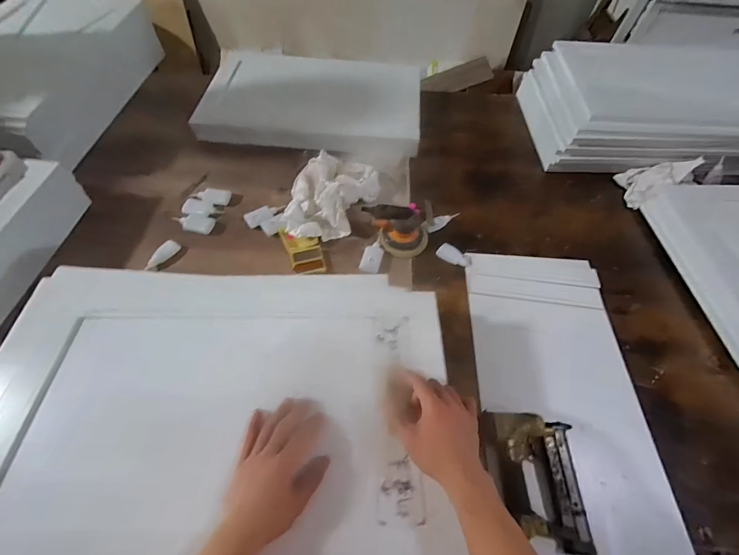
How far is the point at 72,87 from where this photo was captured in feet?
2.73

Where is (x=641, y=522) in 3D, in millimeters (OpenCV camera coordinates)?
(420, 378, 499)

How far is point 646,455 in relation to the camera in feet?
1.79

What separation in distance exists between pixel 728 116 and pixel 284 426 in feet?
4.81

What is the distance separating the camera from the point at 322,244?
777 millimetres

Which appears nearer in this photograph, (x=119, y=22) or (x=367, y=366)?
(x=367, y=366)

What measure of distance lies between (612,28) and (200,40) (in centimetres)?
244.5

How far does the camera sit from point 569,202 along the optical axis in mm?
912

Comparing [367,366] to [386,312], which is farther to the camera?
[386,312]

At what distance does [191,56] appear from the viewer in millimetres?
1859

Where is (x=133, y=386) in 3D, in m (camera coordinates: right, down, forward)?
(-0.364, 0.169, 0.499)

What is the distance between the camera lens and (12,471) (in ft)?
1.40

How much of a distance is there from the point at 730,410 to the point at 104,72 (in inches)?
65.99

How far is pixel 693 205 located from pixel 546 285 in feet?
1.46

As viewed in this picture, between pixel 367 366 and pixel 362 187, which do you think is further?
pixel 362 187

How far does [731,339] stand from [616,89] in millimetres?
945

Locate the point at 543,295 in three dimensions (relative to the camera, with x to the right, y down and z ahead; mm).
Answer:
(392, 39, 728)

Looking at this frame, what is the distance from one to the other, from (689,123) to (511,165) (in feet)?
2.04

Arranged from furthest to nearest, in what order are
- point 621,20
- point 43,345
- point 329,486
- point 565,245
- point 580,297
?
1. point 621,20
2. point 565,245
3. point 580,297
4. point 43,345
5. point 329,486

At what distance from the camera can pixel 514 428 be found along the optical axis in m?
0.54

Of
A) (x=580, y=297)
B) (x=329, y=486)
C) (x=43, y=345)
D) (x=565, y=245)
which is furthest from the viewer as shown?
(x=565, y=245)

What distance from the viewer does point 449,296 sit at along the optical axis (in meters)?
0.71

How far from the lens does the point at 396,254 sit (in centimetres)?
77.2
